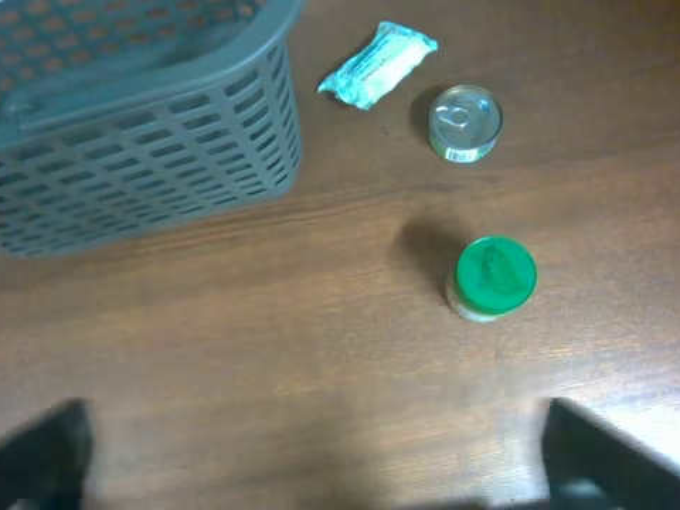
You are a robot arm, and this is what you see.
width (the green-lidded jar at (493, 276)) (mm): 68
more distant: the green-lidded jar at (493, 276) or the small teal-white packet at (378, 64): small teal-white packet
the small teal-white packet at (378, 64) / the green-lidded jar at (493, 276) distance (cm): 27.0
